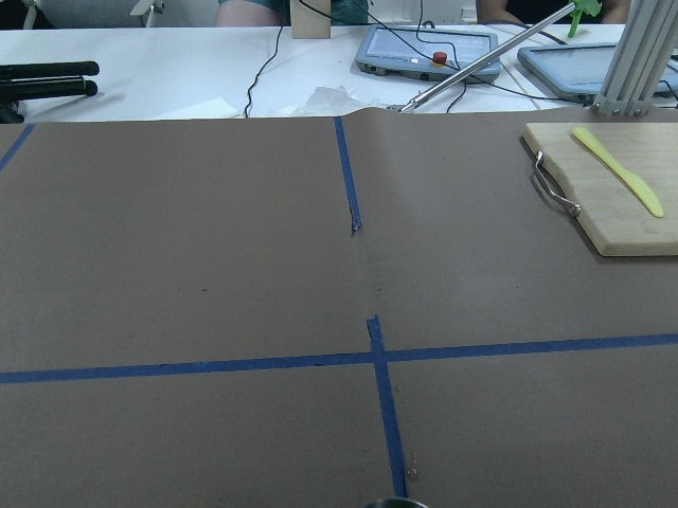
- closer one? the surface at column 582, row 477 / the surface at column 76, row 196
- The surface at column 582, row 477
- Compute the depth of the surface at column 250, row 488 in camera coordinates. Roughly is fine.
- 31 cm
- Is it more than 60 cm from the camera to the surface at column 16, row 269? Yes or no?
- No
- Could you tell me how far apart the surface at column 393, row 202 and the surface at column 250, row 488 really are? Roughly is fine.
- 32 cm
